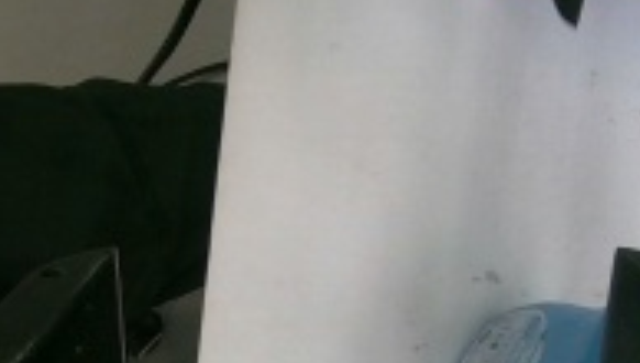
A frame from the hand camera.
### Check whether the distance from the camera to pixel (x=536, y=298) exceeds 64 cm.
no

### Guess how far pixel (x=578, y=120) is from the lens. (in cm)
Somewhere near 44.6 cm.

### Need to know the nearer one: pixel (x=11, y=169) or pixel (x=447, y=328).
The nearer one is pixel (x=447, y=328).

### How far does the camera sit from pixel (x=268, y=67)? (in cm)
Depth: 43.3 cm.

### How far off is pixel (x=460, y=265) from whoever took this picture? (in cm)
About 41.4 cm from the camera.

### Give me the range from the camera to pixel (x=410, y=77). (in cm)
Pixel (x=410, y=77) sits about 44.1 cm away.

